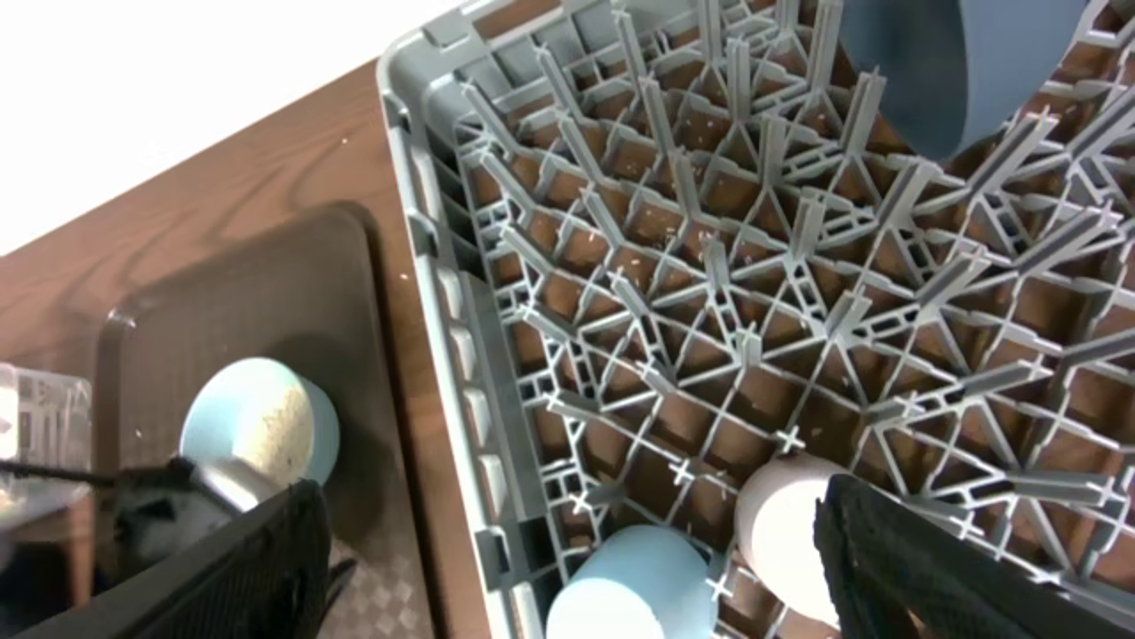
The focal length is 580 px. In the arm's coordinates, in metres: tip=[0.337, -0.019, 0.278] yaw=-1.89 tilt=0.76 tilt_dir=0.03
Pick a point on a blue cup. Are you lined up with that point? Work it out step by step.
Blue cup: at (635, 595)
Where the gripper would land, going straight down: (703, 493)
Offset right in the picture ≈ -0.025 m
Offset up in the picture ≈ -0.044 m
Picture right, in the arm's axes = (cos(yaw), sin(yaw)) = (cos(-1.89), sin(-1.89)) = (-0.314, -0.949)
Picture up, in the arm's axes = (-sin(yaw), cos(yaw)) = (0.949, -0.314)
Move = offset right · picture right + offset up · picture up = -0.025 · (-0.314, -0.949) + (-0.044) · (0.949, -0.314) = (-0.034, 0.038) m
New position = tip + move = (0.337, -0.019) + (-0.034, 0.038) = (0.303, 0.019) m
Distance to move = √((-0.034)² + 0.038²) = 0.051 m
Lined up (within 0.02 m)? 0.051 ≥ 0.02, so no
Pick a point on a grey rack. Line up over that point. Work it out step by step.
Grey rack: at (731, 290)
Where the gripper would land, going straight down: (703, 493)
Offset right in the picture ≈ 0.025 m
Offset up in the picture ≈ 0.123 m
Picture right, in the arm's axes = (cos(yaw), sin(yaw)) = (cos(-1.89), sin(-1.89)) = (-0.314, -0.949)
Picture up, in the arm's axes = (-sin(yaw), cos(yaw)) = (0.949, -0.314)
Move = offset right · picture right + offset up · picture up = 0.025 · (-0.314, -0.949) + 0.123 · (0.949, -0.314) = (0.109, -0.062) m
New position = tip + move = (0.337, -0.019) + (0.109, -0.062) = (0.446, -0.081) m
Distance to move = √(0.109² + (-0.062)²) = 0.125 m
Lined up to begin with (within 0.02 m)? 0.125 ≥ 0.02, so no
